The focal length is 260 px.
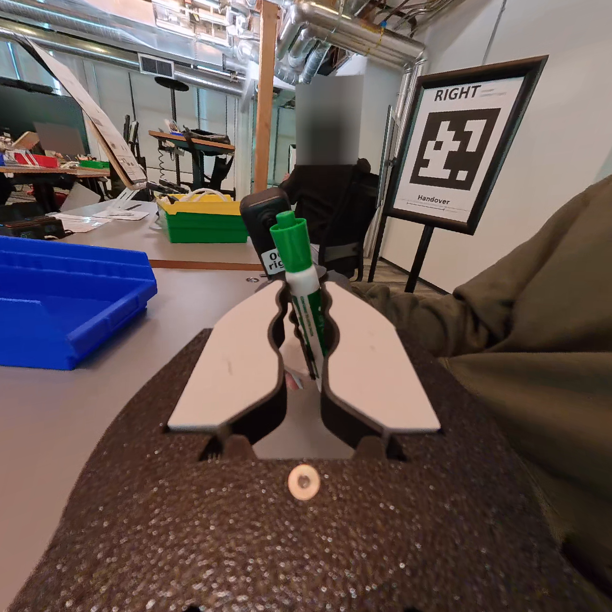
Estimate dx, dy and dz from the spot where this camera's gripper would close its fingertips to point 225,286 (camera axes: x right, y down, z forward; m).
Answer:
(-0.194, -0.036, 0.477)

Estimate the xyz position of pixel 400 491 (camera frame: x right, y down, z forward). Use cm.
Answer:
(1.8, 3.4, 4.8)

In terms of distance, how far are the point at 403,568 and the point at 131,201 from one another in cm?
194.9

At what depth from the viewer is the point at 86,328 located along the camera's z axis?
32.1 cm

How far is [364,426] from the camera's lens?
0.065 m

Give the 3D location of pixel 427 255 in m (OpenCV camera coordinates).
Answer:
(1.502, -0.624, 3.171)

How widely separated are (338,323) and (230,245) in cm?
88.9

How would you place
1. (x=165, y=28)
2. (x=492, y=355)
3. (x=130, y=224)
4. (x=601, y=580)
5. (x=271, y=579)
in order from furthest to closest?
1. (x=165, y=28)
2. (x=130, y=224)
3. (x=492, y=355)
4. (x=601, y=580)
5. (x=271, y=579)

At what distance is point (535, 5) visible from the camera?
208.7 centimetres

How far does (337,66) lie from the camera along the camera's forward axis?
157.30 inches

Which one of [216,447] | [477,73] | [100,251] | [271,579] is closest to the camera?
[271,579]

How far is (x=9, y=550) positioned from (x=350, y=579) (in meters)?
0.278

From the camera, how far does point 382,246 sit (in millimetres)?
4102

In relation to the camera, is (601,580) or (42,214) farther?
(42,214)

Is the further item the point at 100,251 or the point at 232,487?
the point at 100,251

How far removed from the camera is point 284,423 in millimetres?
294

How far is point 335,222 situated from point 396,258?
8.967ft

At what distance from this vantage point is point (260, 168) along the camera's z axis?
3695 mm

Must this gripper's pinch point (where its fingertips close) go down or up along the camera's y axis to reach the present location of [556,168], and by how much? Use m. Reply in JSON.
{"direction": "up", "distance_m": 1.044}

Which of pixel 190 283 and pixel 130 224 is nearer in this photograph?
pixel 190 283

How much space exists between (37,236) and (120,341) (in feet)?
1.780

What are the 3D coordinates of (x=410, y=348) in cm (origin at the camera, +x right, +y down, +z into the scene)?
(3.5, 1.4, 8.6)

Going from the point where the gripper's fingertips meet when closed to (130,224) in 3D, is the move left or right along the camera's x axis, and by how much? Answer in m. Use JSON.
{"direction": "left", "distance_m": 0.693}

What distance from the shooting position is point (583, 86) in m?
1.812

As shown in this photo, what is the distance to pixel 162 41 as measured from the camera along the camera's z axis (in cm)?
441.0

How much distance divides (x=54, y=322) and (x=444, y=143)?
78.0cm

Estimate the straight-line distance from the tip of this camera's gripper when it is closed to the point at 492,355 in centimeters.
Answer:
26.4
